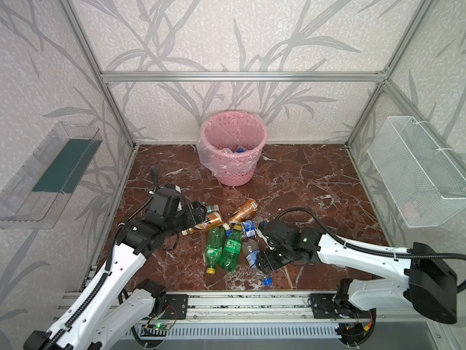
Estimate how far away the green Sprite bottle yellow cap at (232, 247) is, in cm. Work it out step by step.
Real size ≈ 16.6 cm
Edge pixels: (228, 270), (236, 224)
Size in the image = √((236 − 228)² + (270 − 224)²) = 47 px
Focal length ≈ 230 px
Distance = focal length × real size ÷ size in the image = 230 × 16.6 ÷ 47 = 81.2 cm
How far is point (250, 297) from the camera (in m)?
0.784
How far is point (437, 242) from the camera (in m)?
0.757
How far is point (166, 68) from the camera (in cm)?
96.6
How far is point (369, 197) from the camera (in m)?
1.062
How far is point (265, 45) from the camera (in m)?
0.900
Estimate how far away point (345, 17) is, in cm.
83.0
